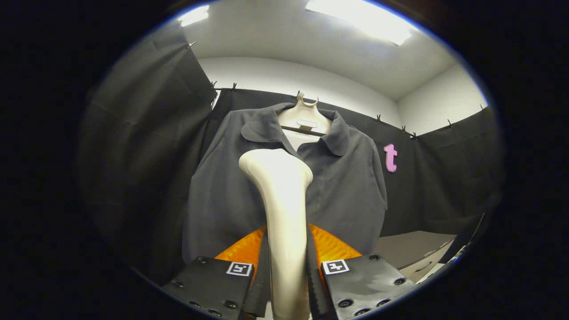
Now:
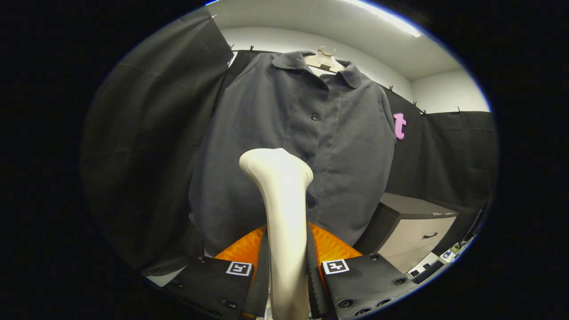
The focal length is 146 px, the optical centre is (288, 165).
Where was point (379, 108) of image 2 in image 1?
[369, 171]
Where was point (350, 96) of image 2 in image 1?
[335, 169]
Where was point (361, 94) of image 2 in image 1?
[348, 161]
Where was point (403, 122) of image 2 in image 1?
[394, 152]
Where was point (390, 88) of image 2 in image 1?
[378, 117]
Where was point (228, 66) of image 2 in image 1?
[212, 107]
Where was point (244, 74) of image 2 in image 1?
[211, 152]
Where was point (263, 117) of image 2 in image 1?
[237, 212]
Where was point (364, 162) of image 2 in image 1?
[350, 242]
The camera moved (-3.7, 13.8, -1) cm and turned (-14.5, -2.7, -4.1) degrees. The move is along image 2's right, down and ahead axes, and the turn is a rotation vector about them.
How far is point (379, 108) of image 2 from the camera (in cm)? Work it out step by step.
Match in image 1: (369, 171)
Lens distortion: too large to triangulate
Estimated depth ≈ 31.2 cm
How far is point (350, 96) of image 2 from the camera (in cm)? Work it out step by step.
Match in image 1: (335, 169)
Lens distortion: too large to triangulate
Estimated depth ≈ 29.6 cm
